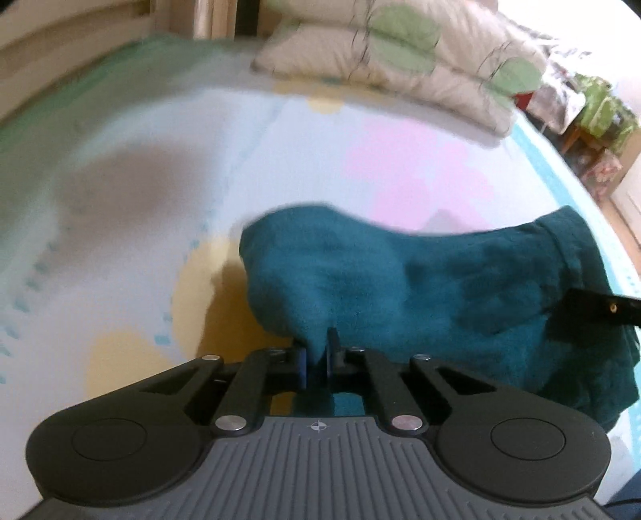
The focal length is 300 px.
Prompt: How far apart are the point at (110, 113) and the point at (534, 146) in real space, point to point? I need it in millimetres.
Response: ~920 mm.

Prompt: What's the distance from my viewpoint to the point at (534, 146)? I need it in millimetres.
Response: ~559 mm.

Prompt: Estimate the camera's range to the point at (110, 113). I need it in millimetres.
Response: ~348 mm.

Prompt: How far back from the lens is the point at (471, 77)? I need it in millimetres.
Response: ~437 mm.

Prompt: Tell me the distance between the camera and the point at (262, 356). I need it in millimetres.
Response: ~96 mm.

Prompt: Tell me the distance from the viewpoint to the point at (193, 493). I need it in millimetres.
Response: ~38 mm.

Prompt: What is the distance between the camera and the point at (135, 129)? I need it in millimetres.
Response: ~320 mm.

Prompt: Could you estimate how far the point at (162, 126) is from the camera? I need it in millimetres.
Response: ~330 mm.

